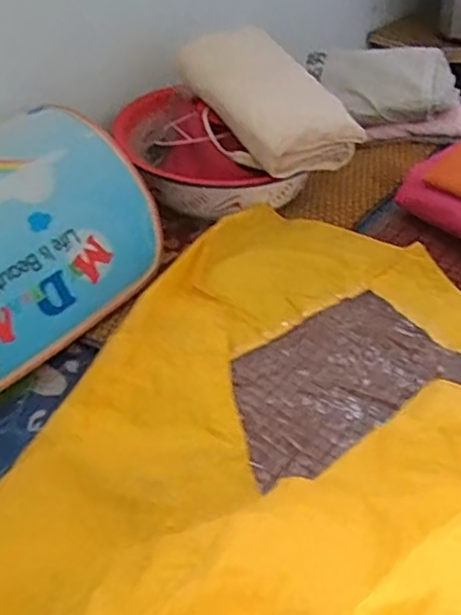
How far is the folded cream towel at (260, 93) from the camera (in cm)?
110.6
